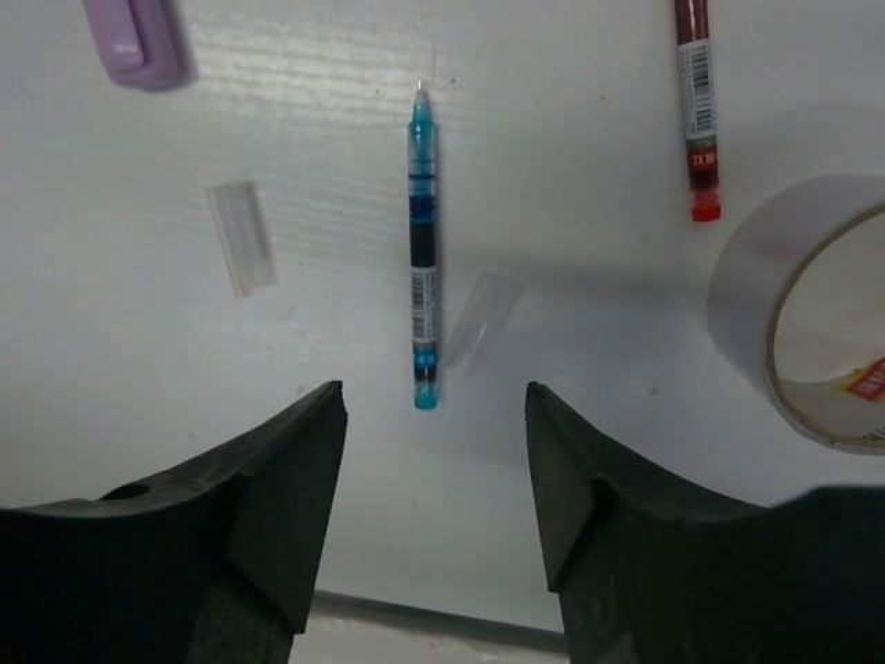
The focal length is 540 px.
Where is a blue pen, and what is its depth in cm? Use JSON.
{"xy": [422, 159], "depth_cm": 18.8}
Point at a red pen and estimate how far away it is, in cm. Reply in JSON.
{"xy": [693, 21], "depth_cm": 16.8}
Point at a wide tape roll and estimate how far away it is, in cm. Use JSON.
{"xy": [784, 235], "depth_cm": 16.8}
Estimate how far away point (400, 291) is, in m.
0.211
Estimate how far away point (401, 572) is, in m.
0.258
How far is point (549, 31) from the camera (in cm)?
17.8
